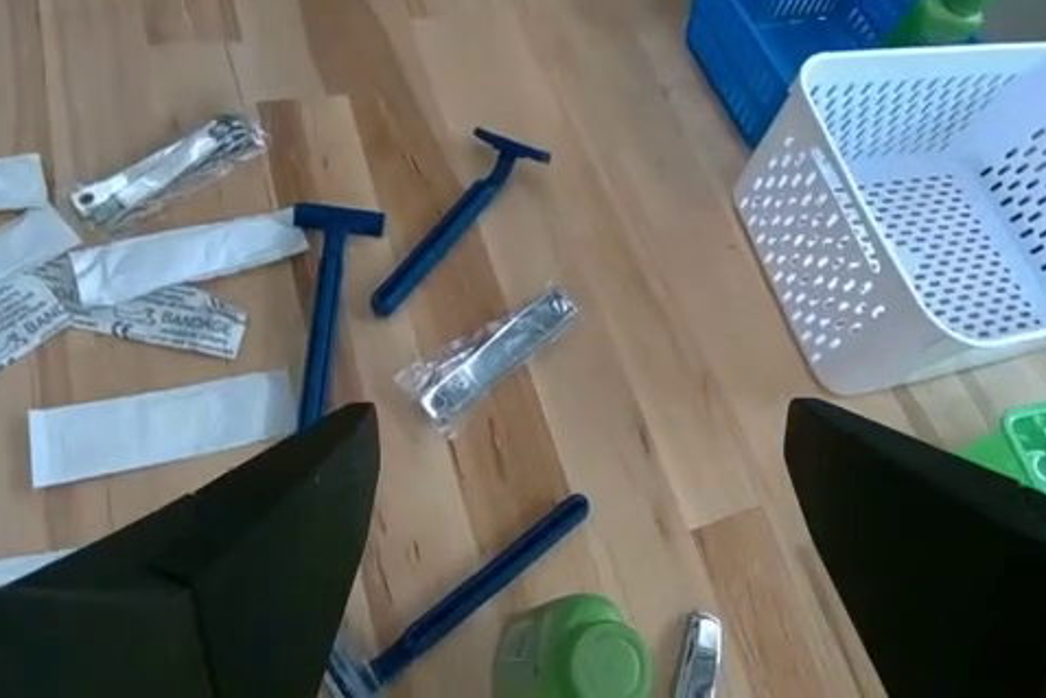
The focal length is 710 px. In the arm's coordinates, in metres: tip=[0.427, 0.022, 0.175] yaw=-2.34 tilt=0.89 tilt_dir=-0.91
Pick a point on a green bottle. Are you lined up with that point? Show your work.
Green bottle: at (570, 655)
Going straight down, the gripper lands at: (477, 590)
Offset right in the picture ~ 0.015 m
Offset up in the picture ~ -0.026 m
Picture right, in the arm's axes = (cos(yaw), sin(yaw)) = (cos(-2.34), sin(-2.34)) = (-0.696, -0.718)
Picture up, in the arm's axes = (-sin(yaw), cos(yaw)) = (0.718, -0.696)
Move = offset right * picture right + offset up * picture up = 0.015 * (-0.696, -0.718) + (-0.026) * (0.718, -0.696) = (-0.029, 0.007) m
Goal = tip + move = (0.427, 0.022) + (-0.029, 0.007) = (0.398, 0.029) m
Distance to move = sqrt((-0.029)**2 + 0.007**2) = 0.030 m
Lined up (within 0.02 m)? 0.030 >= 0.02, so no
